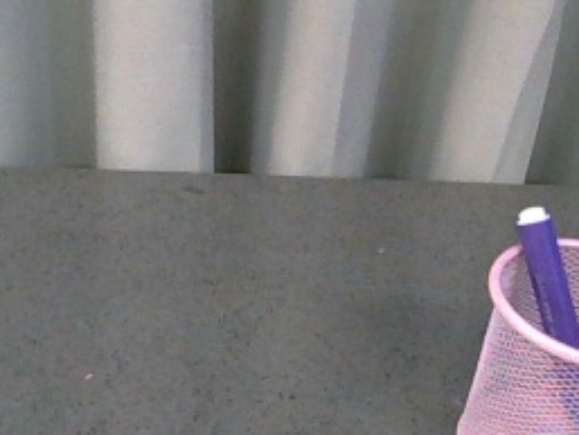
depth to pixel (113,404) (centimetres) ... 44.6
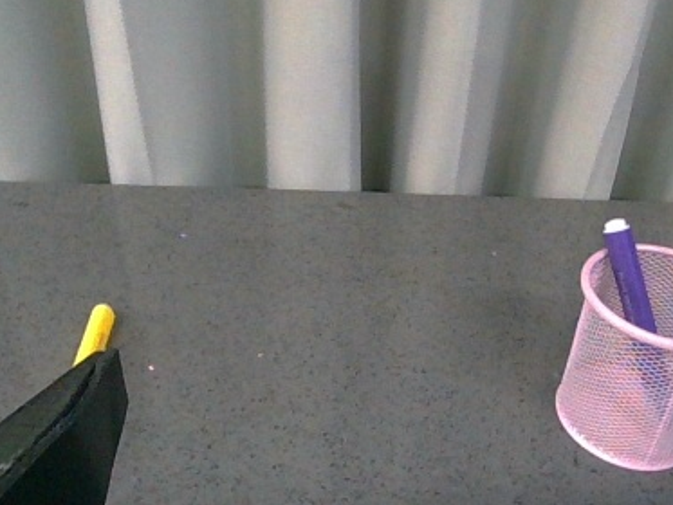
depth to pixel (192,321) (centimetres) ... 50.0
